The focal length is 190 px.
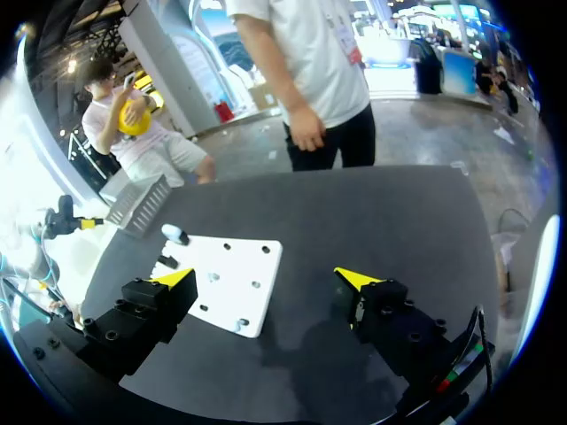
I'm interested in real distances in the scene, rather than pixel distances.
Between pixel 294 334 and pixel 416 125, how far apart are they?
216.9 cm

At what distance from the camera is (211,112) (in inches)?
116.75

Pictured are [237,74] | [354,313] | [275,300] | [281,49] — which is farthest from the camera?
[237,74]

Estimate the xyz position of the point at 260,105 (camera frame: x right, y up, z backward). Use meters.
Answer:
(-0.197, 1.725, -2.877)

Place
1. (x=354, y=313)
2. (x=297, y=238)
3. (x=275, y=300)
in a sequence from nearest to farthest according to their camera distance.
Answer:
(x=354, y=313)
(x=275, y=300)
(x=297, y=238)

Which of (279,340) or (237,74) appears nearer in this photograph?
(279,340)

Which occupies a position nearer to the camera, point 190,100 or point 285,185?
point 285,185

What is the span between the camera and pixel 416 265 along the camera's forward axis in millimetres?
192

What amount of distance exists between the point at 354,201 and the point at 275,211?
0.149m

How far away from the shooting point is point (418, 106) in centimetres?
161.2

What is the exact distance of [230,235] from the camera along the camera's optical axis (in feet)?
1.192

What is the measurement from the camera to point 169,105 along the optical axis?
2.769 metres

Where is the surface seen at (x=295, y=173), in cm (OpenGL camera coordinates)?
(5.1, 7.3, -41.5)

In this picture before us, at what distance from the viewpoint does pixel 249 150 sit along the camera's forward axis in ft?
7.358

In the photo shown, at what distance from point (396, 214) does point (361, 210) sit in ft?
0.206

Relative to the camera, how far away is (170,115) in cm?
304.4

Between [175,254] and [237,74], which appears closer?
[175,254]

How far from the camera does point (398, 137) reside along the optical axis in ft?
4.548

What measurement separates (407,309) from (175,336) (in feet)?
1.172

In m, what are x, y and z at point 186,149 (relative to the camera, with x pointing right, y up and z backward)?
(-0.538, 0.361, -1.052)

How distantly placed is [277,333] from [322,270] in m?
0.110

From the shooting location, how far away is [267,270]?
276 millimetres

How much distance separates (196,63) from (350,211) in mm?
3507
